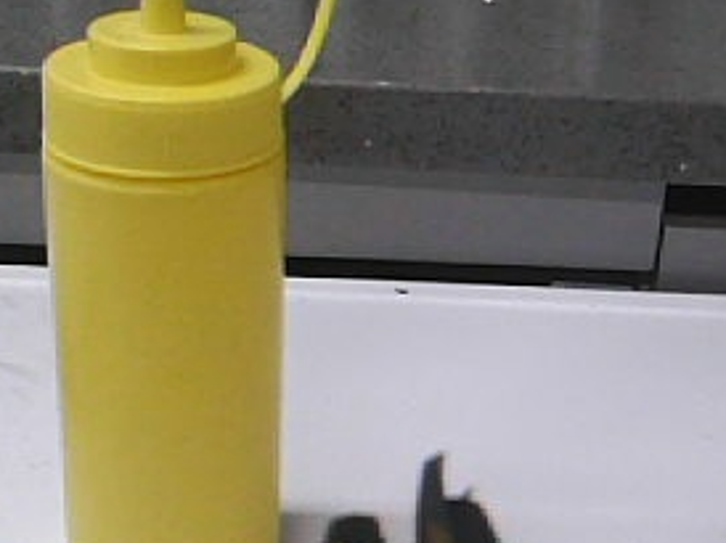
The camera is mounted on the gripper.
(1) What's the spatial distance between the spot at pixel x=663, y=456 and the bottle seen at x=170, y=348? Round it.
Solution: about 22 cm
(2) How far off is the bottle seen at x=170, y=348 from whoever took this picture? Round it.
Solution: about 34 cm
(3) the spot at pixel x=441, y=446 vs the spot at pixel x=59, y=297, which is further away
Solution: the spot at pixel x=441, y=446
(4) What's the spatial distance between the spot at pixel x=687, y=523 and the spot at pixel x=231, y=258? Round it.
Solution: about 20 cm
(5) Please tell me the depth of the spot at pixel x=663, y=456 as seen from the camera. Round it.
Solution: about 48 cm
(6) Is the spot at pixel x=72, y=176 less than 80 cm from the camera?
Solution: yes
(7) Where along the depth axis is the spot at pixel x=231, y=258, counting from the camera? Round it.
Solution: about 33 cm
